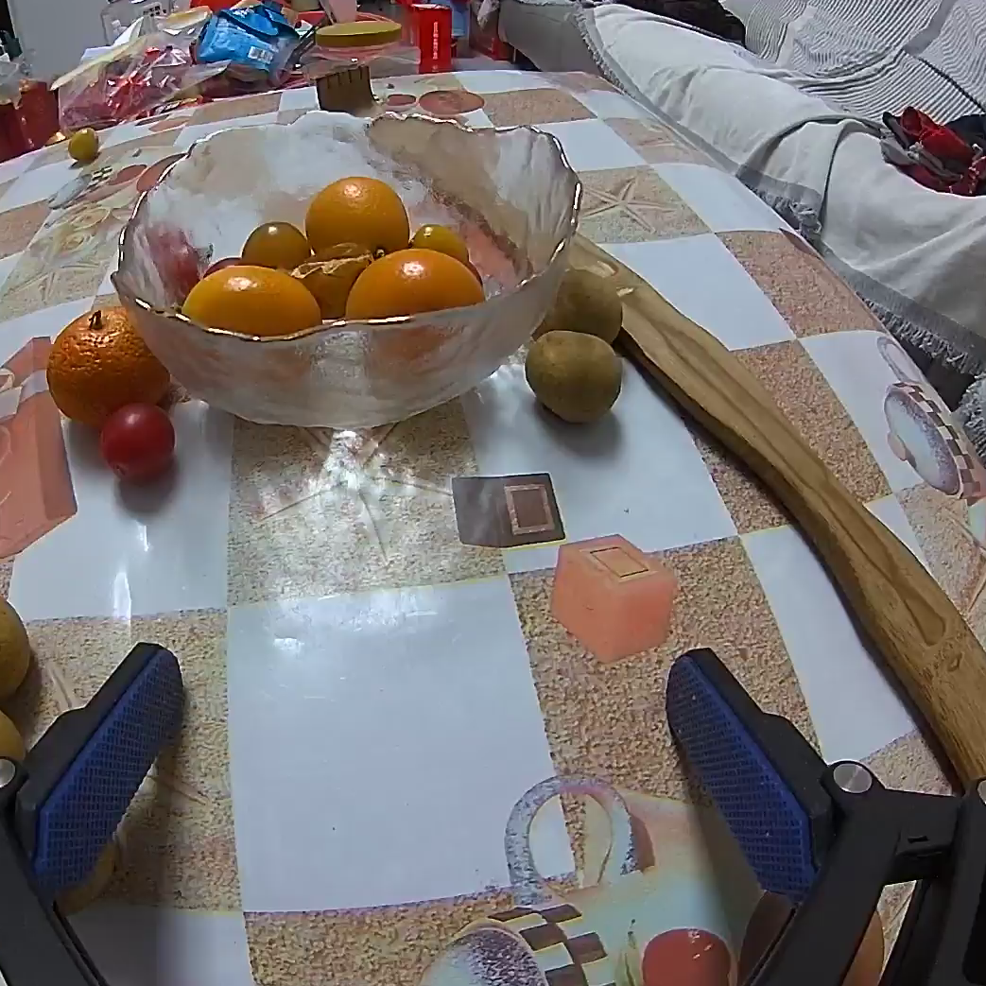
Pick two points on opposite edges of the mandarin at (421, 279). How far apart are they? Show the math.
Real span: about 3.1 cm
Opposite edges: (351, 290), (471, 272)
Apparent span = sqrt((471 - 351)^2 + (290 - 272)^2) = 121 px
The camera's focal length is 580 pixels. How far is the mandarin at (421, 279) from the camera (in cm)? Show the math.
Depth = focal length * real span / apparent span = 580 * 3.1 / 121 = 14.9 cm
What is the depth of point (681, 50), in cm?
98.4
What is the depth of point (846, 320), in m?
0.175
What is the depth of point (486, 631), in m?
0.120
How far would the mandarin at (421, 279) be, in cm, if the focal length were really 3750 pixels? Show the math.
Depth = focal length * real span / apparent span = 3750 * 3.1 / 121 = 96.1 cm
